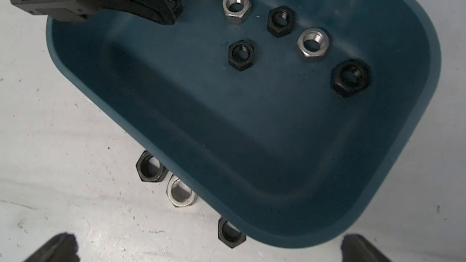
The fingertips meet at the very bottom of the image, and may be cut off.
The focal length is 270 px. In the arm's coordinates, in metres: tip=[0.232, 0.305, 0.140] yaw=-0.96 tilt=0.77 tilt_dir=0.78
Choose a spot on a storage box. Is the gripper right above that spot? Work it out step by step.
Storage box: at (208, 124)
Going straight down, the gripper lands at: (228, 224)
Error right in the picture ≈ -0.021 m
Error up in the picture ≈ 0.064 m
Picture right, in the arm's axes = (cos(yaw), sin(yaw)) = (cos(-0.96), sin(-0.96)) = (0.574, -0.819)
Picture up, in the arm's axes = (-sin(yaw), cos(yaw)) = (0.819, 0.574)
Move = error right × picture right + error up × picture up = -0.021 × (0.574, -0.819) + 0.064 × (0.819, 0.574) = (0.040, 0.054) m
New position = tip + move = (0.232, 0.305) + (0.040, 0.054) = (0.272, 0.359) m
Distance to move = √(0.040² + 0.054²) = 0.067 m
Lined up (within 0.02 m)? 0.067 ≥ 0.02, so no
